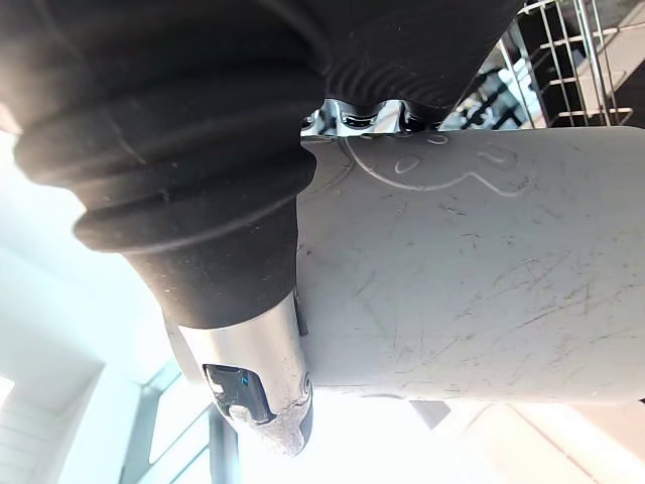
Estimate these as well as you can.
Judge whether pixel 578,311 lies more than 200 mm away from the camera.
no
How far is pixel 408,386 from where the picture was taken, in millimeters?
85 mm
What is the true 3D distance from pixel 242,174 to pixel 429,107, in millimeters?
61 mm
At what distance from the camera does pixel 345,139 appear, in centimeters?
9.1 cm
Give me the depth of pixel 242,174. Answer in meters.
0.053 m
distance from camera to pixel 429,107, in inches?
3.3 in
